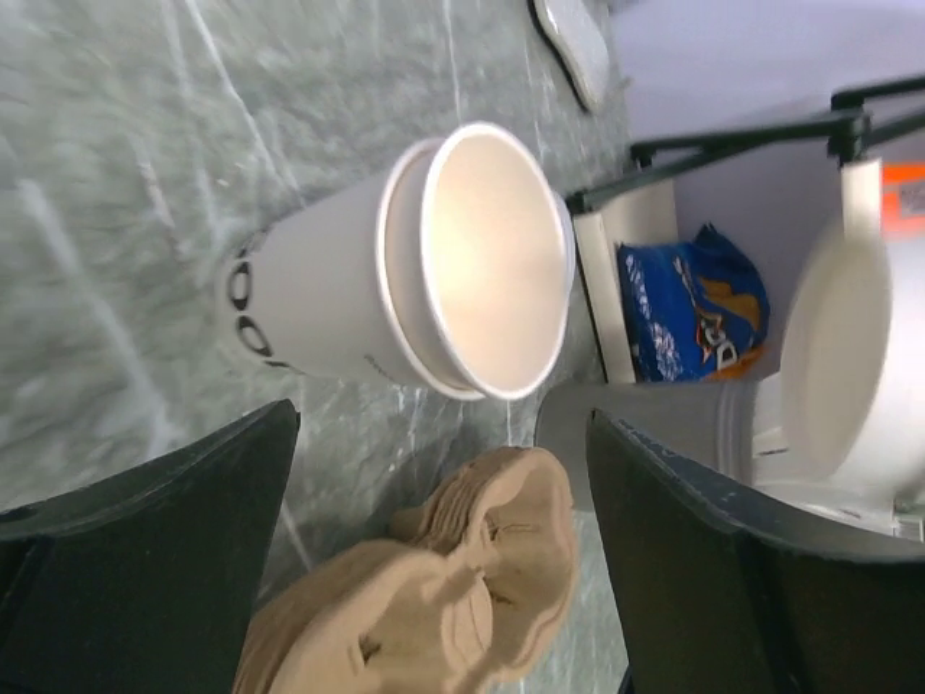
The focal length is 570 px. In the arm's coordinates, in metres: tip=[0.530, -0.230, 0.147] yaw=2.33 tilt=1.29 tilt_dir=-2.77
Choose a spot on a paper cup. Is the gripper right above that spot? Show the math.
Paper cup: pixel (477, 256)
Where the gripper would land: (191, 433)
Error right in the image ≈ 0.033 m
Error up in the image ≈ 0.058 m
Image right, in the arm's axes = (cos(yaw), sin(yaw)) = (cos(2.33), sin(2.33)) = (-0.688, 0.725)
Image up, in the arm's axes = (-sin(yaw), cos(yaw)) = (-0.725, -0.688)
Move = error right × image right + error up × image up = 0.033 × (-0.688, 0.725) + 0.058 × (-0.725, -0.688) = (-0.065, -0.016) m
Target = tip + move = (0.530, -0.230) + (-0.065, -0.016) = (0.465, -0.246) m
Length of the move = √((-0.065)² + (-0.016)²) = 0.067 m
Lined up (within 0.02 m)? 0.067 ≥ 0.02, so no
